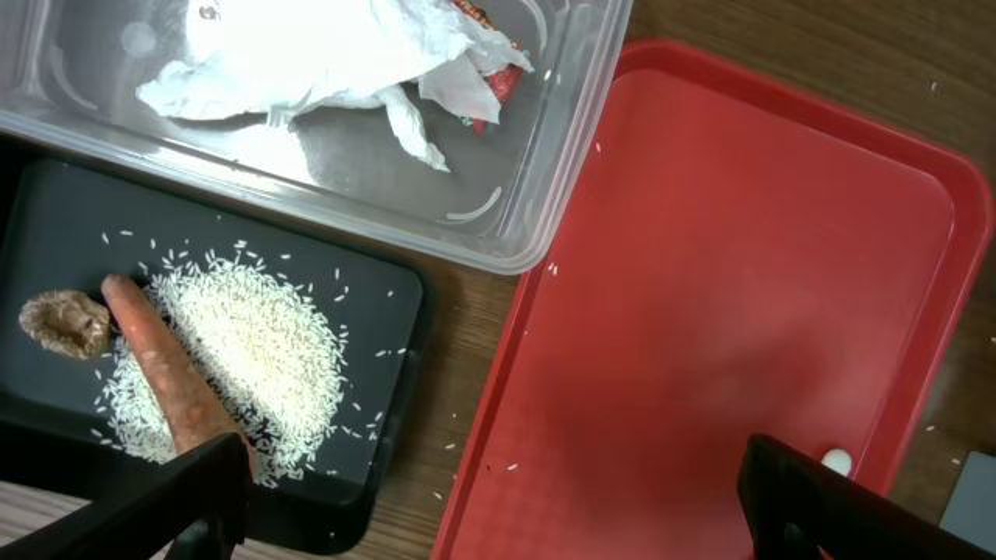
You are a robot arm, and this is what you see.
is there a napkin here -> yes
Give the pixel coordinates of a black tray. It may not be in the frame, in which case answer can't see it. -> [375, 313]
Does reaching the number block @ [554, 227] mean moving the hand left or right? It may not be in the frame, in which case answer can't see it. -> can't see it
